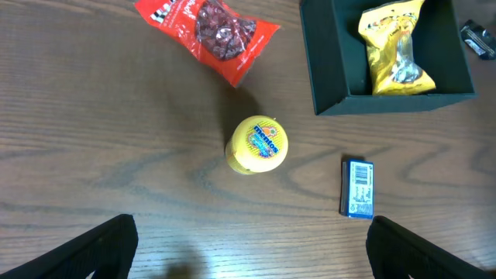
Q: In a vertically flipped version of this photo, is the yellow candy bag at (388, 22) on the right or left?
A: right
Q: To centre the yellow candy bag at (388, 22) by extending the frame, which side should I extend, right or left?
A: right
